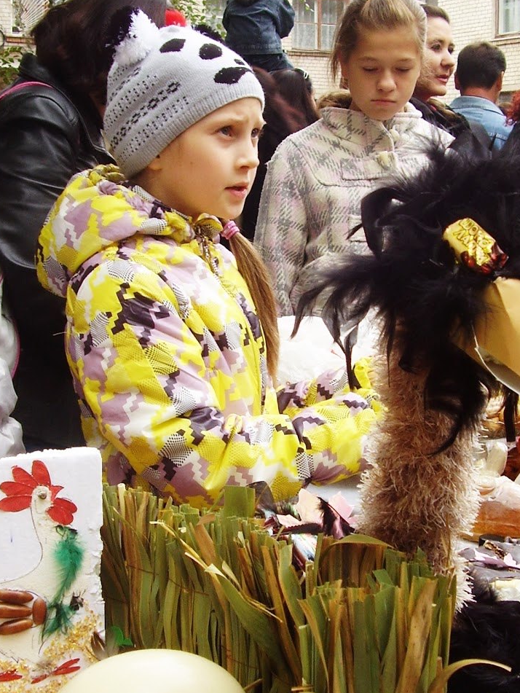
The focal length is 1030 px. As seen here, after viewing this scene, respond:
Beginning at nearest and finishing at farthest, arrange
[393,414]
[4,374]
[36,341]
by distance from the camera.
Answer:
[393,414] → [4,374] → [36,341]

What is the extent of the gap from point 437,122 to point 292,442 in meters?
2.57

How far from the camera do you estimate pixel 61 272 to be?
1.59 m

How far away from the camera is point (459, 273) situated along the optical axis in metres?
1.01

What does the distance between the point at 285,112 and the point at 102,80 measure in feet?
4.86

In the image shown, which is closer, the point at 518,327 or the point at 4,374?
the point at 518,327

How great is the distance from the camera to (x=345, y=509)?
1280 millimetres

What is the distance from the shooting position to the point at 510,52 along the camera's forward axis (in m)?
17.8

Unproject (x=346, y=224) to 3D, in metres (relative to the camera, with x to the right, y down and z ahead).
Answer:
(0.22, -0.31, 2.64)

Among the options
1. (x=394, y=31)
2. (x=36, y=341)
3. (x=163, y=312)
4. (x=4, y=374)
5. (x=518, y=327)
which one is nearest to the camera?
(x=518, y=327)

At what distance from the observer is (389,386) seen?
45.6 inches

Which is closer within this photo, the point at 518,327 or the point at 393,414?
the point at 518,327

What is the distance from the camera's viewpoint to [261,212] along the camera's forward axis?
2763mm

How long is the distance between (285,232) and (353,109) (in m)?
0.39

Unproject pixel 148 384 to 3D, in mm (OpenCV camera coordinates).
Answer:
(-151, 51, 1401)

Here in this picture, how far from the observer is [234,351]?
1562mm

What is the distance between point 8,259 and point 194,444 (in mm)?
700

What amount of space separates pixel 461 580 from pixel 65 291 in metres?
0.77

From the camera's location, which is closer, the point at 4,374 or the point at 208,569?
the point at 208,569

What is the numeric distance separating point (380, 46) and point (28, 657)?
1.93 metres

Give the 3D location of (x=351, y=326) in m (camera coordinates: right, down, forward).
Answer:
(0.10, -0.02, 1.15)

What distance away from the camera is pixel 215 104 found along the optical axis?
1.54m

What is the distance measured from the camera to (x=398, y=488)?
1168mm
